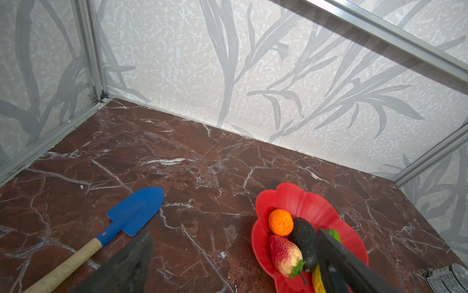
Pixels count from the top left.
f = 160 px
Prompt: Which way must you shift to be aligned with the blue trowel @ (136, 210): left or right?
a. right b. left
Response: b. left

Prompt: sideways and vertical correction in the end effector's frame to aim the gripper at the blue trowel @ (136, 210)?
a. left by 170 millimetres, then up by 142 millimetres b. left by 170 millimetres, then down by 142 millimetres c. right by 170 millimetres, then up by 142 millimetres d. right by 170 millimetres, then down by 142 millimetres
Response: b. left by 170 millimetres, then down by 142 millimetres

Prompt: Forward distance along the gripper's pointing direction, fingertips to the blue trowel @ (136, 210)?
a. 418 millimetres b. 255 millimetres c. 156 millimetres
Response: c. 156 millimetres

